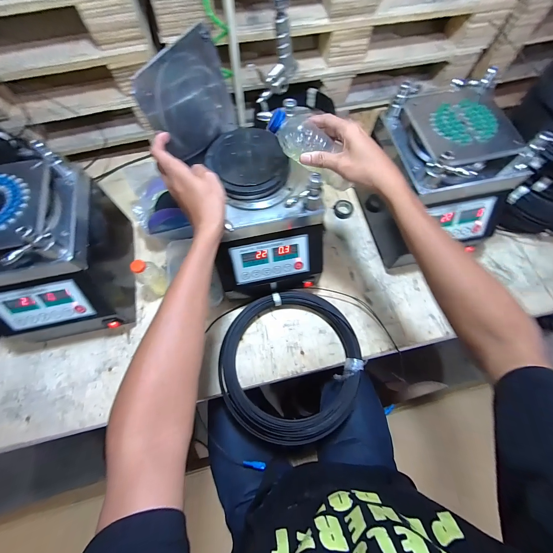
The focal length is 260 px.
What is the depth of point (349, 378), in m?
0.544
